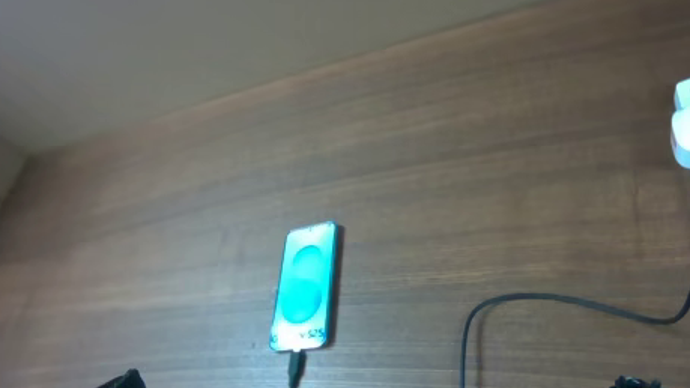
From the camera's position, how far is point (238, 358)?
52.4 cm

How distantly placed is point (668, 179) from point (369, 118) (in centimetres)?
35.7

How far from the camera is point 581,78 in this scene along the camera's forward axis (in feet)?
1.72

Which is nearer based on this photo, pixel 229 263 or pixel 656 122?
pixel 656 122

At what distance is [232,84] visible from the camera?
0.82m

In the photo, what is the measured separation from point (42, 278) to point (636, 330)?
0.82 m

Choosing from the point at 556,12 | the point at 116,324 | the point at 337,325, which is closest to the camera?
the point at 337,325

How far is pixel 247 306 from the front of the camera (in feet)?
1.84

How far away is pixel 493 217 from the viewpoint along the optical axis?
1.564 ft

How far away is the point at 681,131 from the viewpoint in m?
0.38

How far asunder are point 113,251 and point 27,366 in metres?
0.18

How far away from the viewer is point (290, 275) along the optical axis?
545mm

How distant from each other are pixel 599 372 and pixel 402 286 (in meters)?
0.19

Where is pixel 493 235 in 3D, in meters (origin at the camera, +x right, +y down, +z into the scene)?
(0.146, 0.040, 0.465)

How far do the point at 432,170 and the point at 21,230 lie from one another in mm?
775

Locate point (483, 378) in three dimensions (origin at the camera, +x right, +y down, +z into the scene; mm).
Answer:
(117, 155, 394)

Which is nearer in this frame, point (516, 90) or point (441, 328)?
point (441, 328)

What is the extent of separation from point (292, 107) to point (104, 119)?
42.0cm

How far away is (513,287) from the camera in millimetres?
426

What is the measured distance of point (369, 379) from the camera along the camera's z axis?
17.36 inches

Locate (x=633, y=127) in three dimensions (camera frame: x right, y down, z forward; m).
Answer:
(0.284, -0.066, 0.460)

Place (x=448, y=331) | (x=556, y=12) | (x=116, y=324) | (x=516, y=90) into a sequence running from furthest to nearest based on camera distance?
1. (x=116, y=324)
2. (x=556, y=12)
3. (x=516, y=90)
4. (x=448, y=331)
